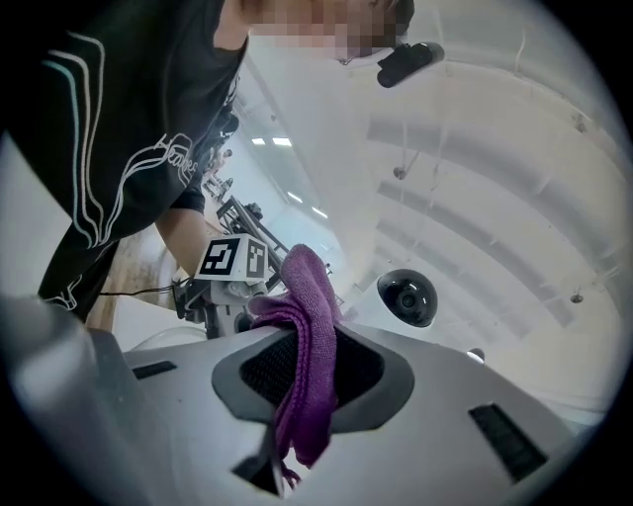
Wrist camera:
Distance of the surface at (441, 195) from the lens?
That's 2.302 m.
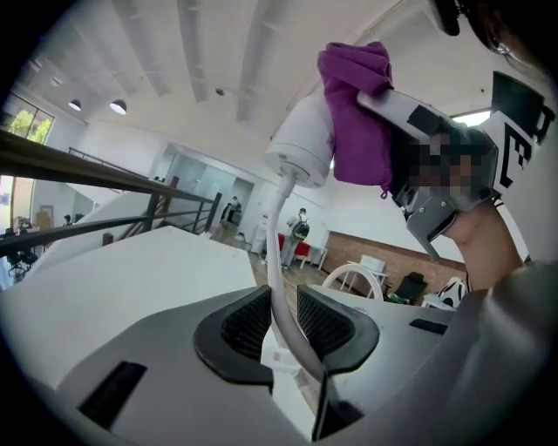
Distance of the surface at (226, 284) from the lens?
That's 0.442 m.
